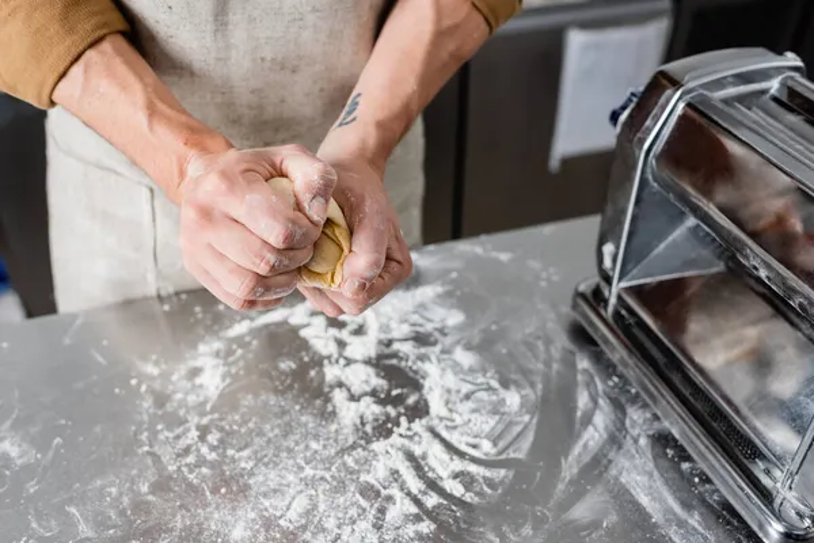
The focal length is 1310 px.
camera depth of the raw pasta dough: 87.2 cm
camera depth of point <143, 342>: 100.7 cm
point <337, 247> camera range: 87.4 cm
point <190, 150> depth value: 91.0 cm
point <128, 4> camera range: 99.2 cm
